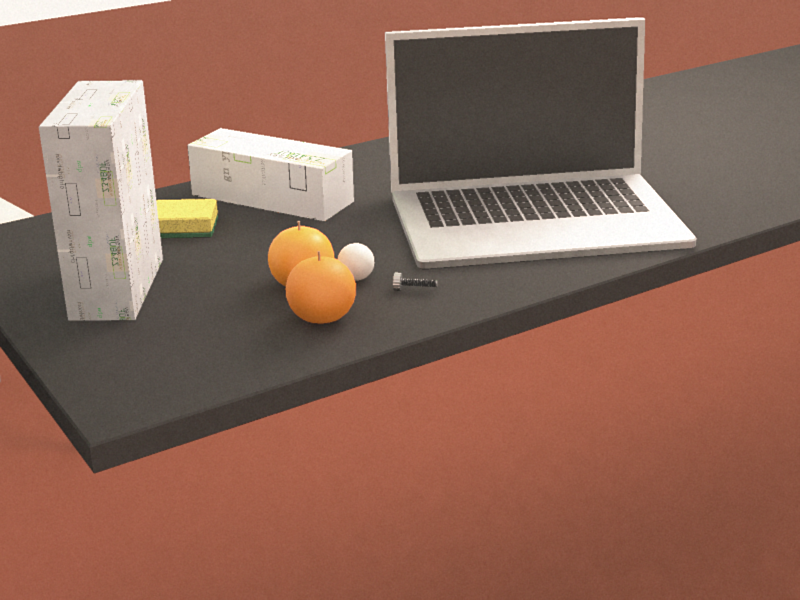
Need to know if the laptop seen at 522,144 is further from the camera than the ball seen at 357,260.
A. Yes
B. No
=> A. Yes
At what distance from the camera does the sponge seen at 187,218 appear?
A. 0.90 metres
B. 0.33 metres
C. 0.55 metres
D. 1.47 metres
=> D. 1.47 metres
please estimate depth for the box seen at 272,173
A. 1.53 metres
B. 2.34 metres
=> A. 1.53 metres
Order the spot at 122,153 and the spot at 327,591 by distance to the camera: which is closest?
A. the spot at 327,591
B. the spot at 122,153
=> B. the spot at 122,153
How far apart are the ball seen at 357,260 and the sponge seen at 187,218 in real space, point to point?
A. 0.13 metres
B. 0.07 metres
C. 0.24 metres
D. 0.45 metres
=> C. 0.24 metres
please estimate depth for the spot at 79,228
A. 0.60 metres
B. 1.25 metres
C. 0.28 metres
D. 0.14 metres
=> B. 1.25 metres
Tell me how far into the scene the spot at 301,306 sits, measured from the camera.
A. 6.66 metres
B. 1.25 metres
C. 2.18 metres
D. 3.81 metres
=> B. 1.25 metres
